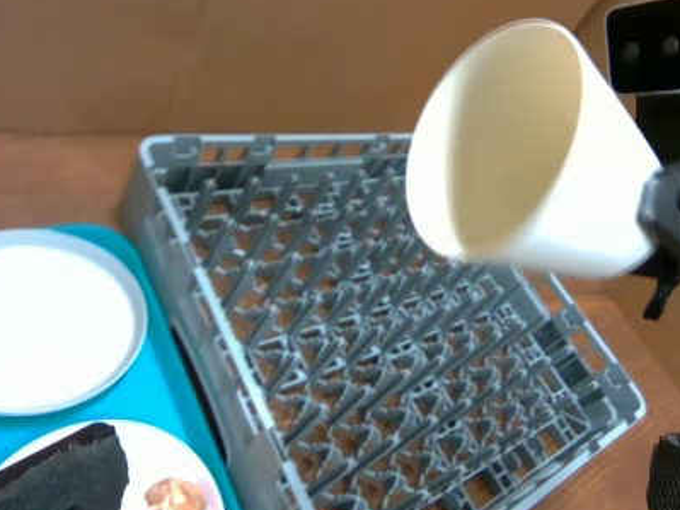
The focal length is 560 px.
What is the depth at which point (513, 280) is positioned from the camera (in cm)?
79.6

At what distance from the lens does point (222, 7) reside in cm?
62.5

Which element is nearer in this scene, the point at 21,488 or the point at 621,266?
the point at 21,488

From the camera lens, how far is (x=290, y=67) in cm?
73.4

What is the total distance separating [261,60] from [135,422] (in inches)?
17.64

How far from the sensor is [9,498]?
0.071m

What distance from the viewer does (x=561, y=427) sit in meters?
0.707

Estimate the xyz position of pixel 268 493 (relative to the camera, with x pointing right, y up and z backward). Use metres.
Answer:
(-0.057, -0.194, -0.456)

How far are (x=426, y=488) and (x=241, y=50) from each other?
544 millimetres

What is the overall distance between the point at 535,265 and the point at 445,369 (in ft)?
1.719

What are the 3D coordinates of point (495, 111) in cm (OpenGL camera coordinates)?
(5.3, 4.9, -18.5)

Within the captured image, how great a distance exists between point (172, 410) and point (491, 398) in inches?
15.02

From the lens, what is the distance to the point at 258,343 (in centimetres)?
59.2

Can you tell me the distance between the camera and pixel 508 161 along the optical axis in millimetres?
181

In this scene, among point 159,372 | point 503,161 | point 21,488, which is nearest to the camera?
point 21,488

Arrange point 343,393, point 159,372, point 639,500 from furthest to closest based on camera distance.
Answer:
point 639,500 → point 343,393 → point 159,372

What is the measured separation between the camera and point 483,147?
0.188 metres

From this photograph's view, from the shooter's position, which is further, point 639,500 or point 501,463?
point 639,500

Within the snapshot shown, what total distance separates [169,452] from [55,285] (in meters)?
0.197

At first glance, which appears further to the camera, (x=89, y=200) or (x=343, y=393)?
(x=89, y=200)

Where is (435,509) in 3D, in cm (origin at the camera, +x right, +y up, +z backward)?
(10.0, -26.5, -56.8)

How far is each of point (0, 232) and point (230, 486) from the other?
315 millimetres

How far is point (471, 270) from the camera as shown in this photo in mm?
808
